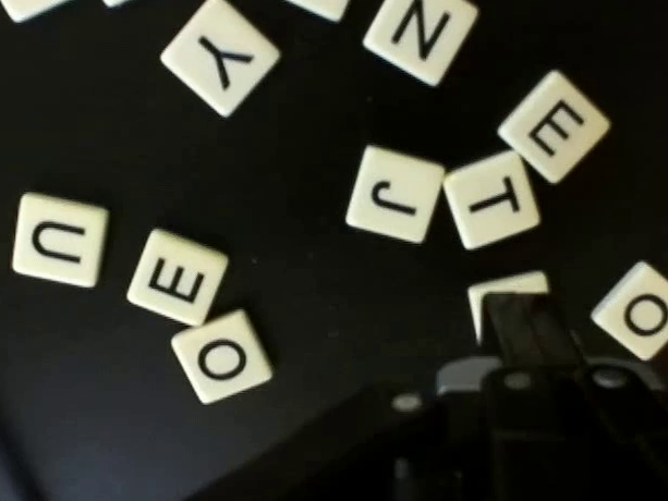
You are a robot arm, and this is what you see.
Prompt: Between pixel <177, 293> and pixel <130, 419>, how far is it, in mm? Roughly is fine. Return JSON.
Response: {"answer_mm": 37}

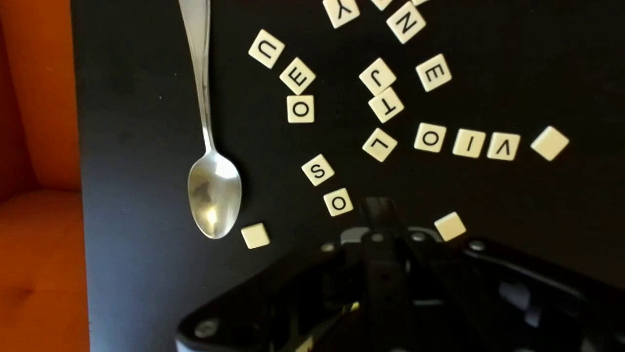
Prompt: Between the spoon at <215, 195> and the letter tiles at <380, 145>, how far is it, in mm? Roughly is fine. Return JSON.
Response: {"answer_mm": 129}

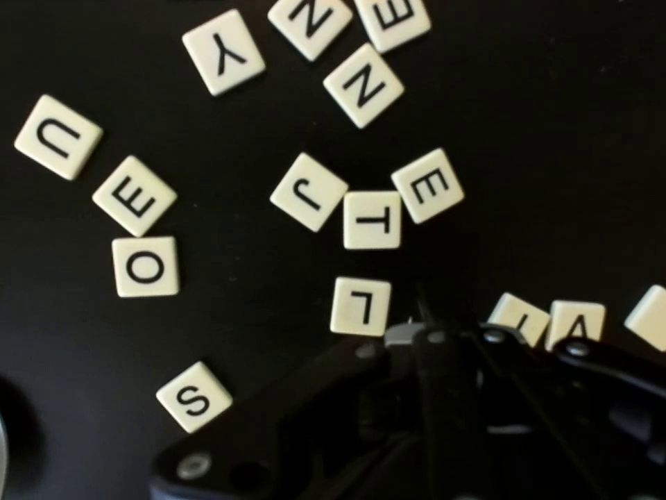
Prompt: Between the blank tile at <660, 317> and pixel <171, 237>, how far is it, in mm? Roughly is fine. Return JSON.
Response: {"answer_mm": 174}

